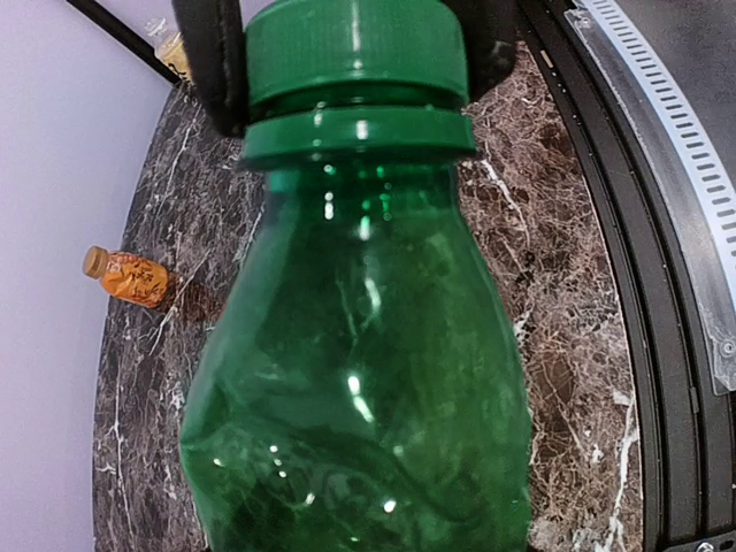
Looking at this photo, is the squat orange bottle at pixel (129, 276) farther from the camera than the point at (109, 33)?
nope
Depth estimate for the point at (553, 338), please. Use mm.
254
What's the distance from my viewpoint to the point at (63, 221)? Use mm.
561
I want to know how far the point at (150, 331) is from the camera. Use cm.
49.2
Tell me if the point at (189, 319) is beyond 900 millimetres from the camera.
nope
